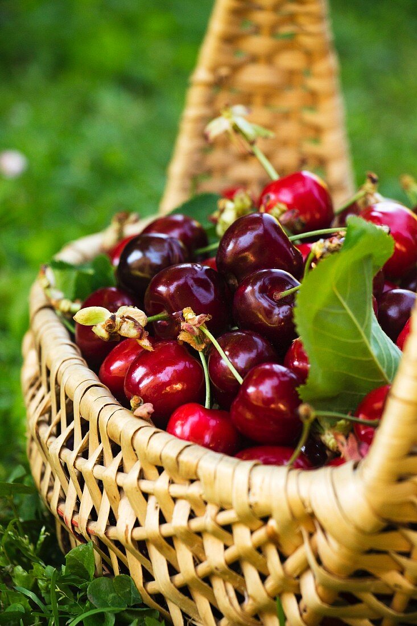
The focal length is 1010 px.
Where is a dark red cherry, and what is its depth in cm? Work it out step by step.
Position in the image: (165, 379)
Opposite edges: (124, 390), (202, 369)
Size in pixels = √((202 − 124)² + (390 − 369)²) = 81 px
Real size ≈ 2.7 cm
Distance from the camera = focal length × real size / size in pixels = 1010 × 2.7 / 81 = 33.7 cm
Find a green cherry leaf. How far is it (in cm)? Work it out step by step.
Position in the image: (345, 321)
Opposite edges: (337, 410), (354, 217)
Size in pixels = √((354 − 337)² + (410 − 217)²) = 194 px
Real size ≈ 5.8 cm
Distance from the camera = focal length × real size / size in pixels = 1010 × 5.8 / 194 = 30.2 cm
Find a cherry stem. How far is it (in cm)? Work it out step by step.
Position in the image: (346, 417)
Opposite edges: (313, 411), (378, 424)
Size in pixels = √((378 − 313)² + (424 − 411)²) = 66 px
Real size ≈ 1.9 cm
Distance from the camera = focal length × real size / size in pixels = 1010 × 1.9 / 66 = 29.1 cm
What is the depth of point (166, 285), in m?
0.350
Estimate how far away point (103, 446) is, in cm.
32.0
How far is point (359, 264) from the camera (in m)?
0.300
